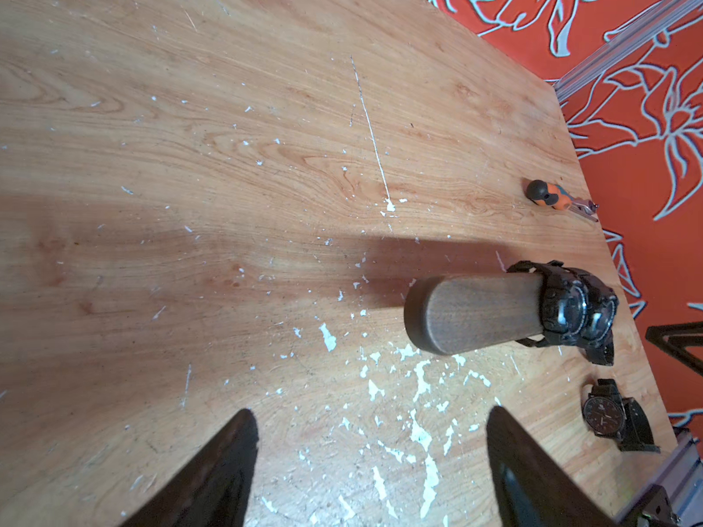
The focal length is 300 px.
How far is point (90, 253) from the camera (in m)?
0.167
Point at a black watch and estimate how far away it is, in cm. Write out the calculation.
Pixel: (614, 416)
Edge pixels: (589, 393), (652, 452)
Size in pixels = sqrt((652 - 589)^2 + (452 - 393)^2) = 86 px
Actual size: about 10.7 cm
Distance = focal length * actual size / size in pixels = 300 * 10.7 / 86 = 37.3 cm
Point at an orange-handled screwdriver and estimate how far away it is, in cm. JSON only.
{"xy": [544, 193], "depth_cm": 44.5}
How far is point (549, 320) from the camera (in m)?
0.236
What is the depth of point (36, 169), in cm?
16.5
